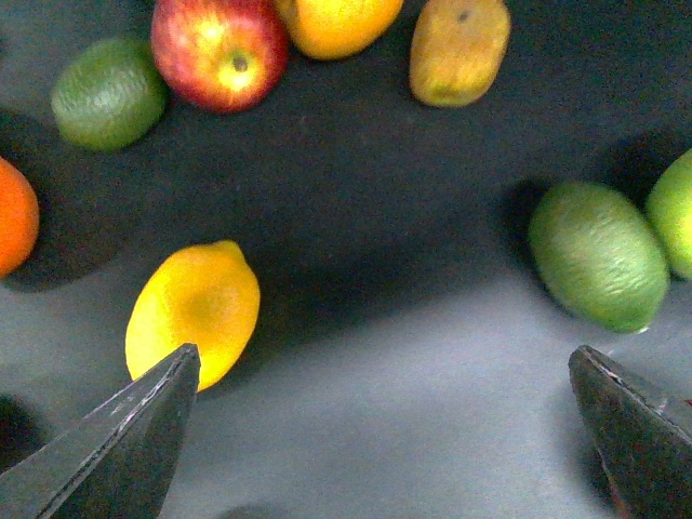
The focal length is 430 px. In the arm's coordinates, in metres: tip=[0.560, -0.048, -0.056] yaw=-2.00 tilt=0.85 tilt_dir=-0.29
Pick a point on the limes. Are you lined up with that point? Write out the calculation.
Limes: pixel (597, 254)
Spot straight below the gripper: (399, 388)
Offset right in the image ≈ 0.099 m
Offset up in the image ≈ 0.063 m
Image right, in the arm's axes = (cos(yaw), sin(yaw)) = (cos(-2.00), sin(-2.00)) = (-0.416, -0.909)
Image up, in the arm's axes = (-sin(yaw), cos(yaw)) = (0.909, -0.416)
Move = offset right × image right + offset up × image up = 0.099 × (-0.416, -0.909) + 0.063 × (0.909, -0.416) = (0.016, -0.116) m
Goal = tip + move = (0.560, -0.048) + (0.016, -0.116) = (0.576, -0.164) m
Length of the move = √(0.016² + (-0.116)²) = 0.117 m
Lined up (within 0.02 m)? 0.117 ≥ 0.02, so no
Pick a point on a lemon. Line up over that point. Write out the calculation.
Lemon: pixel (196, 311)
Spot straight below the gripper: (399, 388)
Offset right in the image ≈ -0.098 m
Offset up in the image ≈ 0.033 m
Image right, in the arm's axes = (cos(yaw), sin(yaw)) = (cos(-2.00), sin(-2.00)) = (-0.416, -0.909)
Image up, in the arm's axes = (-sin(yaw), cos(yaw)) = (0.909, -0.416)
Move = offset right × image right + offset up × image up = -0.098 × (-0.416, -0.909) + 0.033 × (0.909, -0.416) = (0.071, 0.075) m
Goal = tip + move = (0.560, -0.048) + (0.071, 0.075) = (0.631, 0.027) m
Length of the move = √(0.071² + 0.075²) = 0.103 m
Lined up already (within 0.02 m)? 0.103 ≥ 0.02, so no
